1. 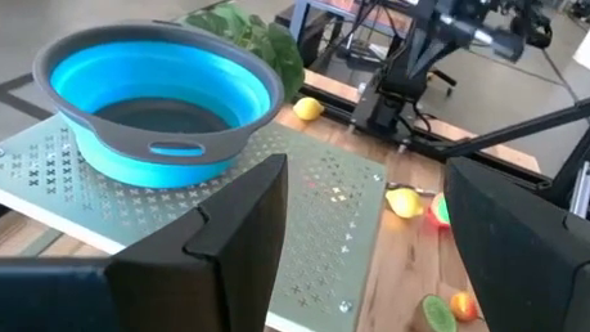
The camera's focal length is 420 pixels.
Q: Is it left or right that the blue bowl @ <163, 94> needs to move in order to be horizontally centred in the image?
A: Right.
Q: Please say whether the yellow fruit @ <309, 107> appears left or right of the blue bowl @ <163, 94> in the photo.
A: Right.
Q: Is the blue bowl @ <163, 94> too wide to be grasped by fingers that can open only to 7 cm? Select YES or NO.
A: YES.
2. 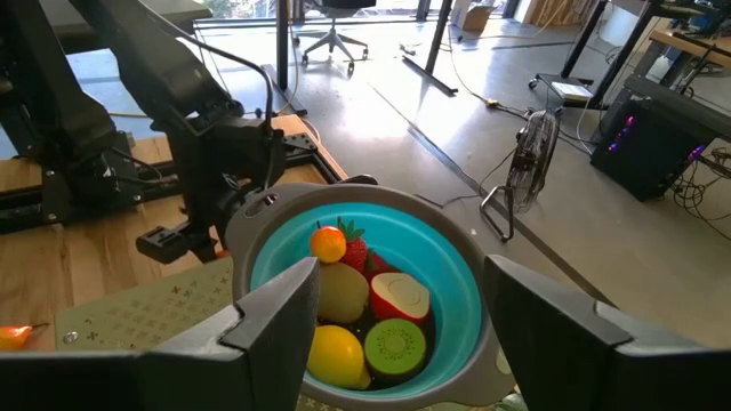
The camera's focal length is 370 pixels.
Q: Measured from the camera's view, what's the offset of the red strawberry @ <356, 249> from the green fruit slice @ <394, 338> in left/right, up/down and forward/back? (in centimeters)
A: 3.1 cm left; 6.3 cm up; 4.8 cm forward.
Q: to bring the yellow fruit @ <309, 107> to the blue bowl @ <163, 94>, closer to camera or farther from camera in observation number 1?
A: Closer.
